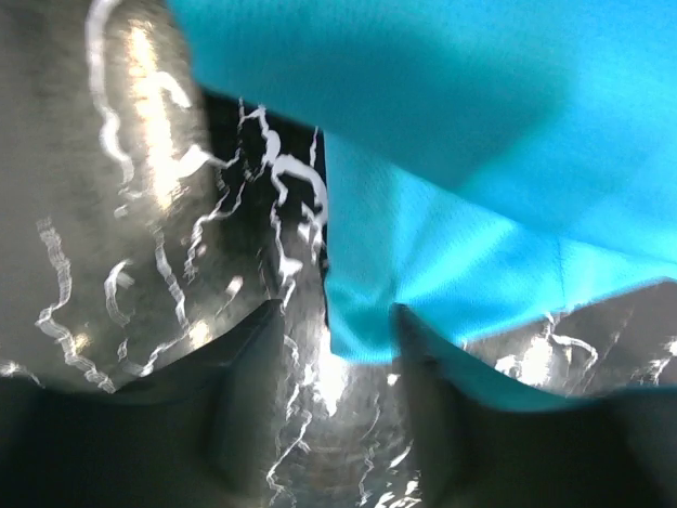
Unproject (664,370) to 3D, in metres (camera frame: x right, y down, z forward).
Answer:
(0.183, 0.065, 0.231)

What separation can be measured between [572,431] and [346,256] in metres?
0.106

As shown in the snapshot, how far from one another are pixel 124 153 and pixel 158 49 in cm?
3.1

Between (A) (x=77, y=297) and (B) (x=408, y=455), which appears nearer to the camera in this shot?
(A) (x=77, y=297)

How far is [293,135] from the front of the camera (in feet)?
0.411

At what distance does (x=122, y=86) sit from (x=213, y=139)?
0.026 metres

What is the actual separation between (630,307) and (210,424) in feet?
0.662

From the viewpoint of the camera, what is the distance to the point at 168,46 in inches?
4.22

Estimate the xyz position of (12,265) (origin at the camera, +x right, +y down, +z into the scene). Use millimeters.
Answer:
(-104, 4, 134)

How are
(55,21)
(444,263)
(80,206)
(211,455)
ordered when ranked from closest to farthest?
(211,455), (55,21), (80,206), (444,263)

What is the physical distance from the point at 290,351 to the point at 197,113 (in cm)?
10.1

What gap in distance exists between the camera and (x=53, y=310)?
0.146 metres

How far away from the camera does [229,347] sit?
0.098m

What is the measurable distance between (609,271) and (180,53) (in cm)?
15.7

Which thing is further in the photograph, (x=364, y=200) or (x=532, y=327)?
(x=532, y=327)

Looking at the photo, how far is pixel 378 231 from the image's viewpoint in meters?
0.139

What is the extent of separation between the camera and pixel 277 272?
0.152 m

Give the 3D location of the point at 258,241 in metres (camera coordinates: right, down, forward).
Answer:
(-0.027, -0.004, 0.143)

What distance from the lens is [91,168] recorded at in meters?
0.121

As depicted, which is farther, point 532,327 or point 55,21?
point 532,327

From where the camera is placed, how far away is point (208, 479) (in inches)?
2.81

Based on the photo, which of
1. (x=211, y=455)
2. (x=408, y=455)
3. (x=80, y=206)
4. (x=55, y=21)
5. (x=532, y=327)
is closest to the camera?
(x=211, y=455)

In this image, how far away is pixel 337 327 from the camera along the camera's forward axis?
15.7cm
